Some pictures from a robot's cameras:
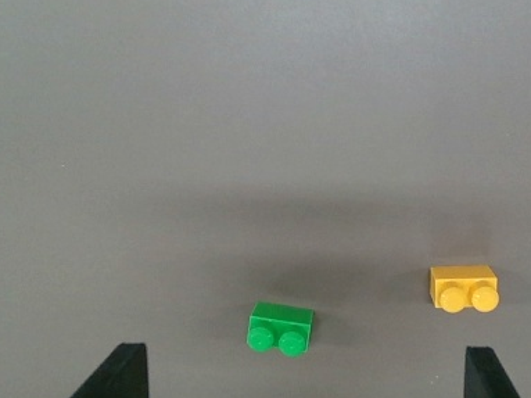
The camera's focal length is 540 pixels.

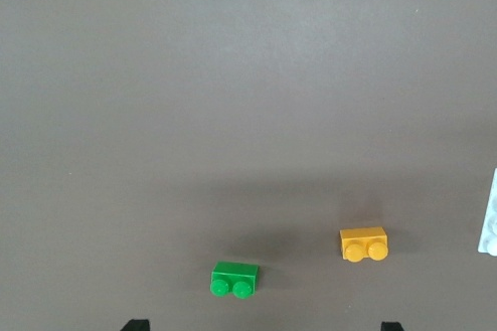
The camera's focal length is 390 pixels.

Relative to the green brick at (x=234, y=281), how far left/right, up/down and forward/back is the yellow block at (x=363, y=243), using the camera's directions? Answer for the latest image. right: 0.180 metres, up: 0.055 metres, back: 0.014 metres
